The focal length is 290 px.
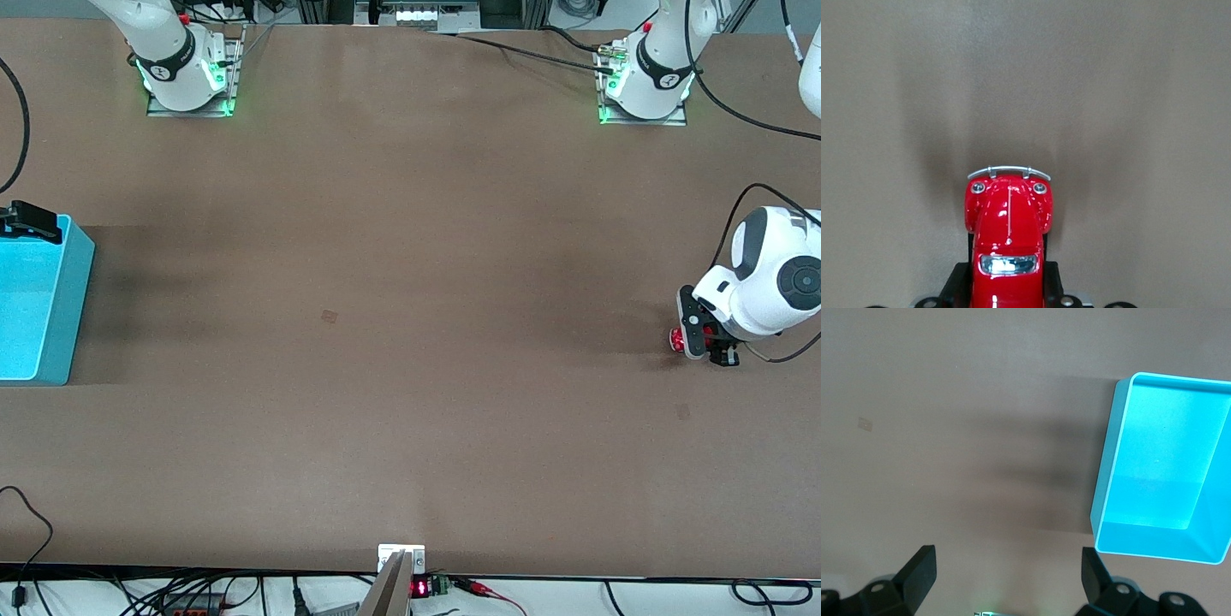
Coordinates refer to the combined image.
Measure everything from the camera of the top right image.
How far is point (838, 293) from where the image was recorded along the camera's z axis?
16.4 cm

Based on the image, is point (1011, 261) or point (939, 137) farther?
point (939, 137)

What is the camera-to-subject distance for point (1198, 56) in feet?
0.506

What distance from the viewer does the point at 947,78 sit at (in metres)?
0.148

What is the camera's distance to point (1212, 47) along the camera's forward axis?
6.05 inches

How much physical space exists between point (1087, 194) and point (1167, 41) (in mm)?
89

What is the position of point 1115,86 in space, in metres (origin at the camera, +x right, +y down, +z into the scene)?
(0.047, -0.035, 0.154)

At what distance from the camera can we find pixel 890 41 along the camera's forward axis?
14.3 cm

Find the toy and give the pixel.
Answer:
[1009, 241]

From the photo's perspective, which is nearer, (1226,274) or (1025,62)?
(1025,62)

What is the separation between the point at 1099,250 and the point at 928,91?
129 millimetres

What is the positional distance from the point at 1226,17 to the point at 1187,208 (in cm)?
10.3

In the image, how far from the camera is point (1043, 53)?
0.149 meters

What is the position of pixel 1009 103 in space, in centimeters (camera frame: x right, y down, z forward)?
(-0.9, -2.6, 15.2)

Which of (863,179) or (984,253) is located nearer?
(984,253)

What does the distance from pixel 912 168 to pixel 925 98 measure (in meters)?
0.037

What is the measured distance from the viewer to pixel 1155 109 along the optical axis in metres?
0.157

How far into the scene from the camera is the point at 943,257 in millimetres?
164
